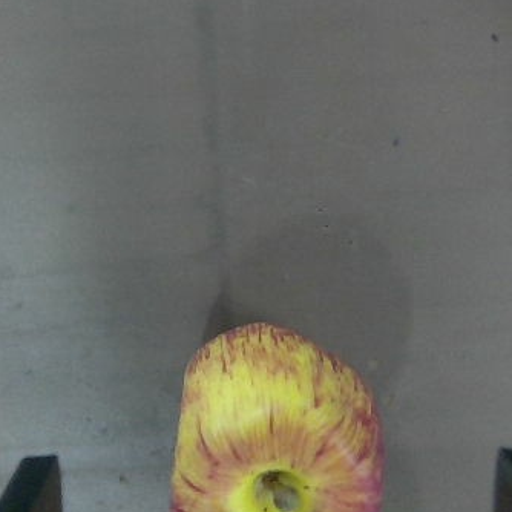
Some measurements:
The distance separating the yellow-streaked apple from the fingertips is 0.028 m.
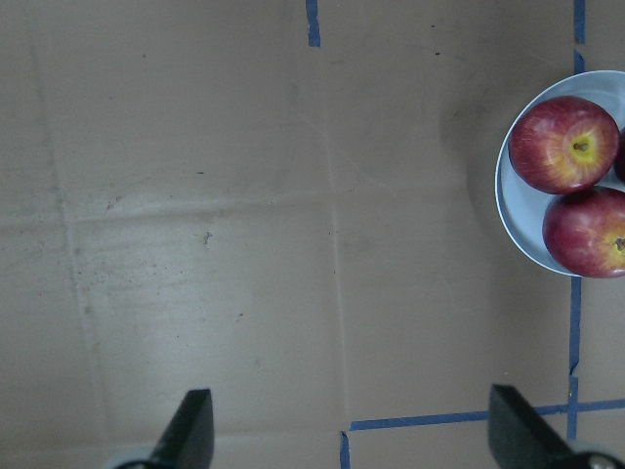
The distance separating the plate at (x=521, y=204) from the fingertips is 0.327 m.
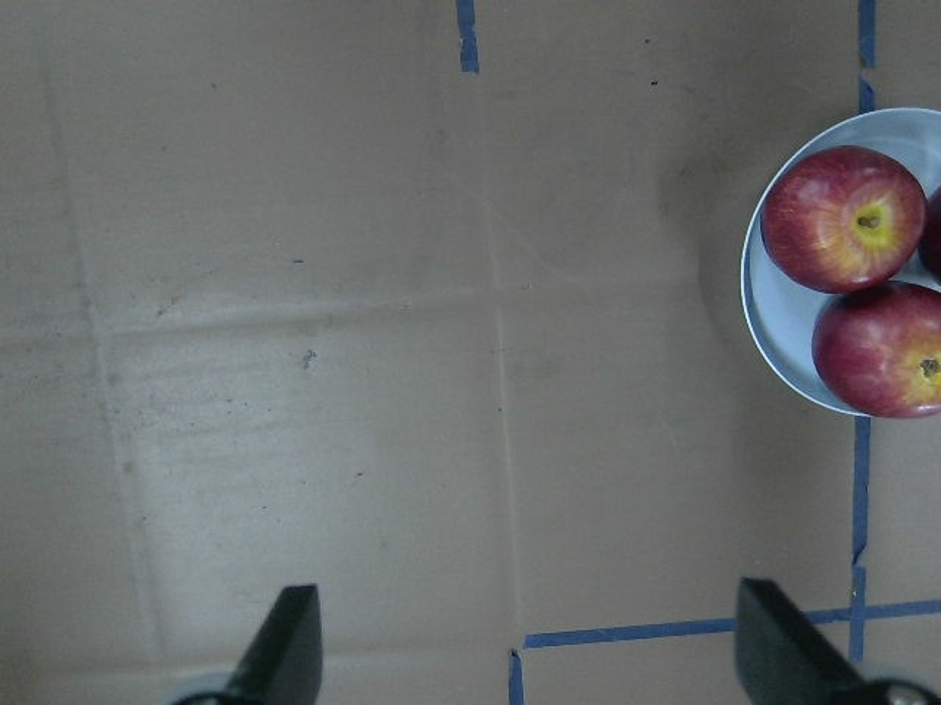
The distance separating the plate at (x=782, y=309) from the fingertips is 0.328 m.
